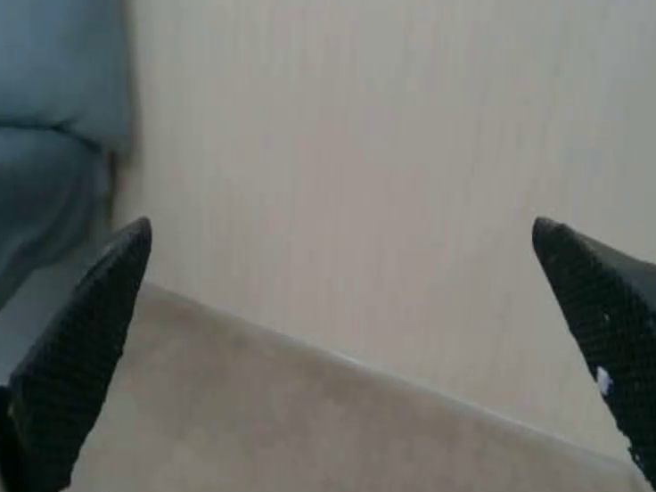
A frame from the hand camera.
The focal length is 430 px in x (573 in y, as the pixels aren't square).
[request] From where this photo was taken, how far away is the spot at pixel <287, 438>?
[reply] 76.0 cm
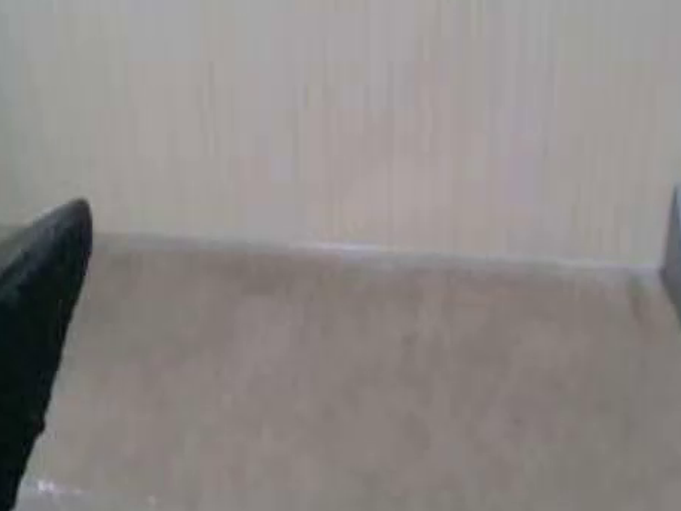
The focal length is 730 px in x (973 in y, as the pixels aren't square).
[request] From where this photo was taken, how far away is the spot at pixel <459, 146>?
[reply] 103.8 cm
